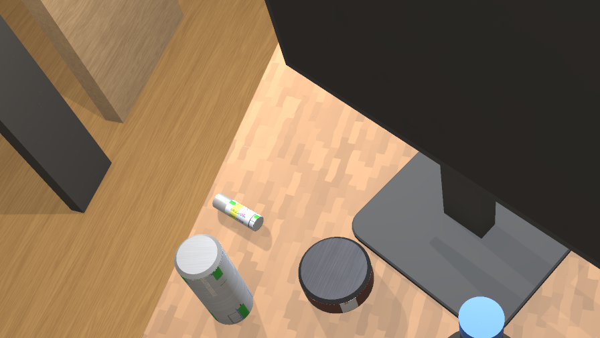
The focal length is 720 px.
Question: How far is the battery @ 238,212 from where the picture was taken?
Answer: 35.6 in

Question: If you stretched a string from the monitor @ 476,121 straight to the can @ 213,278, how long would it be?
Answer: 12.3 in

Question: Let me check the distance from the surface at 471,220 to the surface at 410,205.
Answer: 3.3 in

Question: How far is the surface at 382,58 to the battery @ 238,212?
Answer: 12.5 in

Question: What's the depth of the monitor @ 476,121 in this frame?
Answer: 24.8 in

Question: What's the camera's distance to the can @ 213,278?
Answer: 29.4 in

Question: Work out how far the surface at 471,220 is from the camera's viewpoint.
Answer: 32.0 in

